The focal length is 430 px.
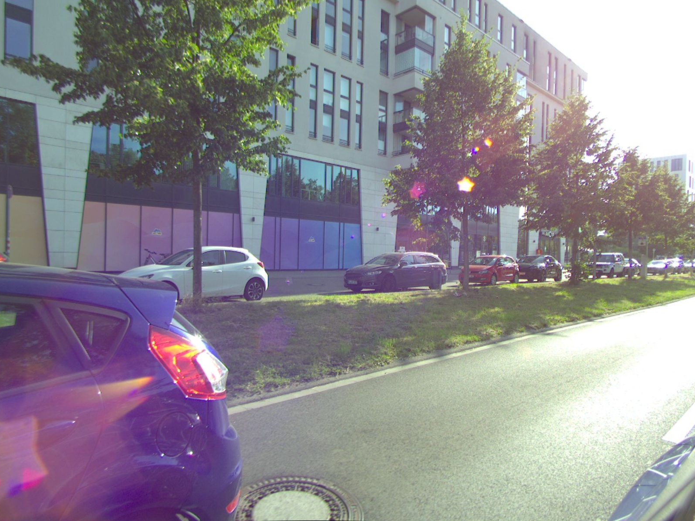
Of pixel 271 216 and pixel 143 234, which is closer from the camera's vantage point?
pixel 143 234

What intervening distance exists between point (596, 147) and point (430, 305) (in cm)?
1513

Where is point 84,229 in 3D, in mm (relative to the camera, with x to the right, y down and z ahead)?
(-11737, -1351, 18425)

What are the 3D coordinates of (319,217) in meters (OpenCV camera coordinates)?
(-1.84, -2.69, 27.99)

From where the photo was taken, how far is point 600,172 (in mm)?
21857

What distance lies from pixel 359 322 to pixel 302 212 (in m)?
18.9

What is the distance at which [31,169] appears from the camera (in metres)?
17.0

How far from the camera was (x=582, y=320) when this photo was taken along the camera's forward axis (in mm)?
10817

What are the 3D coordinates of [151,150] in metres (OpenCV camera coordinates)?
(-3.43, -1.85, 7.29)

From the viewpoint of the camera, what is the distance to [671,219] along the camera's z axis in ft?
116

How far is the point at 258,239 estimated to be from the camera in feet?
80.7

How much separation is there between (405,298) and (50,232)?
1522 centimetres

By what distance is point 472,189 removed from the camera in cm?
1417

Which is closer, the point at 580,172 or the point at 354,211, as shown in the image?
the point at 580,172

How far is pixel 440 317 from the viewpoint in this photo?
984 cm

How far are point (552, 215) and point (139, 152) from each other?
19136 mm

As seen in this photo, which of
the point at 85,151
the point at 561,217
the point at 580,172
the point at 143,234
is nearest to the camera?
the point at 85,151

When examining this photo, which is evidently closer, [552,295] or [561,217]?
[552,295]

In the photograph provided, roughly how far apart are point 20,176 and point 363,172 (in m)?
20.1

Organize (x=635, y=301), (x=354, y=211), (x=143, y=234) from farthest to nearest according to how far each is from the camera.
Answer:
(x=354, y=211), (x=143, y=234), (x=635, y=301)

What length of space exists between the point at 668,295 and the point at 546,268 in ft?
22.5

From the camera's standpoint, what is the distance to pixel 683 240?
35.8 meters

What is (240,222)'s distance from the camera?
78.3 feet
